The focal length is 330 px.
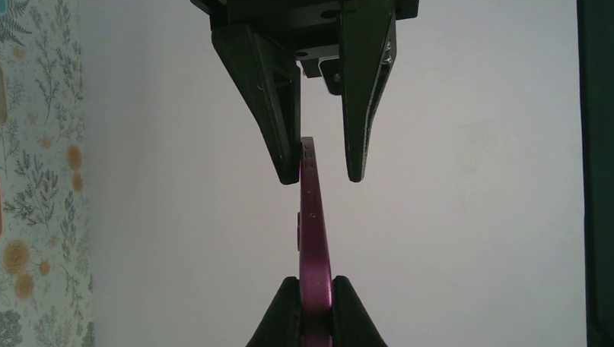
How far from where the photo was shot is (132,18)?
568 mm

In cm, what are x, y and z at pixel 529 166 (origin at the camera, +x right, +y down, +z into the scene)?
(43.8, -1.3, 63.0)

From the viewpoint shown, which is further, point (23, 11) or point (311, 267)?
point (23, 11)

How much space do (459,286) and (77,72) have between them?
0.78m

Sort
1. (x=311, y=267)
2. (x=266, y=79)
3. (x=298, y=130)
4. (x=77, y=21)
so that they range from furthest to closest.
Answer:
(x=77, y=21) > (x=298, y=130) > (x=266, y=79) > (x=311, y=267)

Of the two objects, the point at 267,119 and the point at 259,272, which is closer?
the point at 267,119

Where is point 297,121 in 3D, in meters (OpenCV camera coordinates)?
(-0.005, -0.029, 0.185)

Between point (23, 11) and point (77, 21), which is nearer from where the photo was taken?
point (23, 11)

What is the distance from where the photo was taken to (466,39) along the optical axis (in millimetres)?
620

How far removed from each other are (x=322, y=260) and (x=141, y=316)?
59.9 centimetres

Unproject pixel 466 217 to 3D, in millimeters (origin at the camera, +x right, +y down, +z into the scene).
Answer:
(307, 85, 618)

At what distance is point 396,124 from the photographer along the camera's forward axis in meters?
0.61

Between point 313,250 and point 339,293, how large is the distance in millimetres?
16

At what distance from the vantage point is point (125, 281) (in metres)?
0.56

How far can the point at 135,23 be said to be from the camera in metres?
0.57

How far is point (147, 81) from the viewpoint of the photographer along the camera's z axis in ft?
1.86

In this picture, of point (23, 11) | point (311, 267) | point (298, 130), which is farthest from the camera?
point (23, 11)

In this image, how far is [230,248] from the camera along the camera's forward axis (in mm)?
578

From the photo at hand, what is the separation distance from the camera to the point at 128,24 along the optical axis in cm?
56.7

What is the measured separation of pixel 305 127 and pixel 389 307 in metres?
0.37

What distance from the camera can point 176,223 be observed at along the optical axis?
0.57 m

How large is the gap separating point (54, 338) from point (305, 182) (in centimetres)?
52.4

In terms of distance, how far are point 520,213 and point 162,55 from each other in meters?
0.73
